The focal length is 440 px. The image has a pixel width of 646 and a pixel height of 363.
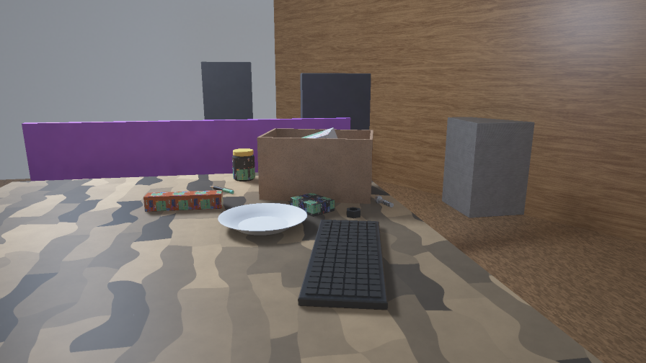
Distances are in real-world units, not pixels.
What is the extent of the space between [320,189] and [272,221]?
0.673 ft

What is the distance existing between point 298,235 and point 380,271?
252 mm

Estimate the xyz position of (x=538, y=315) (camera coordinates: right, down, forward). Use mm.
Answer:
(305, 190, 617)

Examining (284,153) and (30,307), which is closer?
(30,307)

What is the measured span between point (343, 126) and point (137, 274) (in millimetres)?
1089

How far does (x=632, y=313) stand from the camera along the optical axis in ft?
7.511

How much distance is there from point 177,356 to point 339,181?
690mm

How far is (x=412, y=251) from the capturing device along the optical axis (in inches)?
33.20

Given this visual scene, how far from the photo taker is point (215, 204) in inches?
43.32

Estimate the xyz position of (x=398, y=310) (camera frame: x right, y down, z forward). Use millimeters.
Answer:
(109, 186, 632)

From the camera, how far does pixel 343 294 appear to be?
646 mm

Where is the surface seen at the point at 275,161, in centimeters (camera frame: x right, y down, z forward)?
(-12.5, -5.2, 115.4)

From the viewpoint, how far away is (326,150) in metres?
1.131

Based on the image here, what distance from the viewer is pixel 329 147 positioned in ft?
3.698

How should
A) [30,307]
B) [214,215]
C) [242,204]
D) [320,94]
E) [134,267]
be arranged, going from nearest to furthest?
[30,307], [134,267], [214,215], [242,204], [320,94]

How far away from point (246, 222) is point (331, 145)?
0.987ft

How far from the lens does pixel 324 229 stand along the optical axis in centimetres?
91.0

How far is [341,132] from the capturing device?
1.308m

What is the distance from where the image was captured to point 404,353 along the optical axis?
53.2 cm

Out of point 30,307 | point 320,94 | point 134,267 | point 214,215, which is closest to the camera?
point 30,307

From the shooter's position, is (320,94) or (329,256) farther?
(320,94)

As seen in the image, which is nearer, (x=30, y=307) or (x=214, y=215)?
(x=30, y=307)

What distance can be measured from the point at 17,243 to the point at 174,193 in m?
0.343
